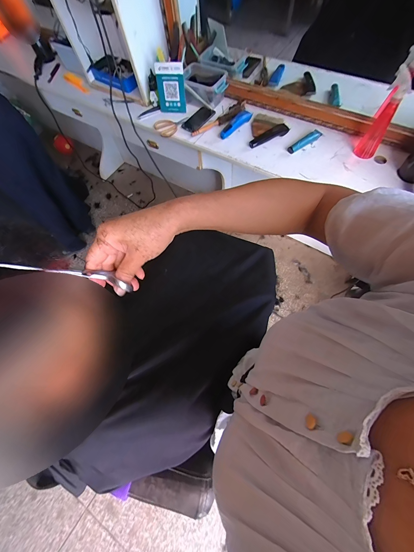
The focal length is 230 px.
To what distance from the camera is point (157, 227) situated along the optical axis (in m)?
0.253

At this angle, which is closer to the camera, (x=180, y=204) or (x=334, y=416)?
(x=334, y=416)

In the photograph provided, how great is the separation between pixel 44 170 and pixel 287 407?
149.8cm

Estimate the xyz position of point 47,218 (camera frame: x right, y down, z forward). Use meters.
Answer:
(-0.904, -0.323, 1.308)

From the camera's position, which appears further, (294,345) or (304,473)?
(294,345)

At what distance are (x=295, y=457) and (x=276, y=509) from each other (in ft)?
0.127

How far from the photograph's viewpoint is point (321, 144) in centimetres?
88.5

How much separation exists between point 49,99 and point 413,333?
5.902 feet

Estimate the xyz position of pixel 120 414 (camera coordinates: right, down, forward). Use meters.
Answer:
(-0.140, 0.223, 0.372)

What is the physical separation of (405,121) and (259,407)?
4.944ft

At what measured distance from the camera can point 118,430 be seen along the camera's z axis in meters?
0.365

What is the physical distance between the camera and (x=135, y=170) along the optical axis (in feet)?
6.384

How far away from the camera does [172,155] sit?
112.9cm

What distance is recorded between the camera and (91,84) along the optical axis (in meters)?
1.169

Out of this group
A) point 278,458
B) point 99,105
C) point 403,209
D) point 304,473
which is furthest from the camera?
point 99,105

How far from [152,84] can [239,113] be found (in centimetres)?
39.7

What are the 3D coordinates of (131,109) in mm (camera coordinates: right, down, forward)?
(-336, -733, 1020)

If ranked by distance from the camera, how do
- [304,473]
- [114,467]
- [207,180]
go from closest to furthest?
[304,473]
[114,467]
[207,180]

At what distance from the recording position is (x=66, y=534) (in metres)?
1.039

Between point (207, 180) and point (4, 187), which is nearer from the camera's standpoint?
point (4, 187)

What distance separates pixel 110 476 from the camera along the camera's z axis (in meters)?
0.381

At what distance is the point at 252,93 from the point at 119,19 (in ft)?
1.788

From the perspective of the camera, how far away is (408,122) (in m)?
1.102
